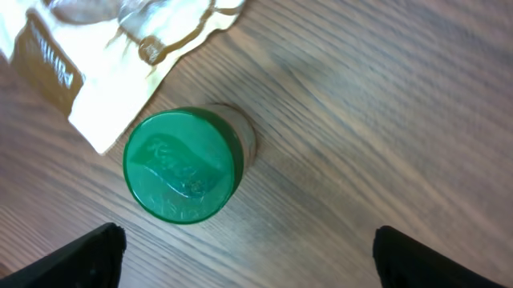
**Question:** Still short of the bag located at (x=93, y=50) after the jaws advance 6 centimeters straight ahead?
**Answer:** yes

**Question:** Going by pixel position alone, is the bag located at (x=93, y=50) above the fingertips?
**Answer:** yes

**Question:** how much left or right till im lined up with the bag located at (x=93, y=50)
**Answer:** 12.1 centimeters to the left

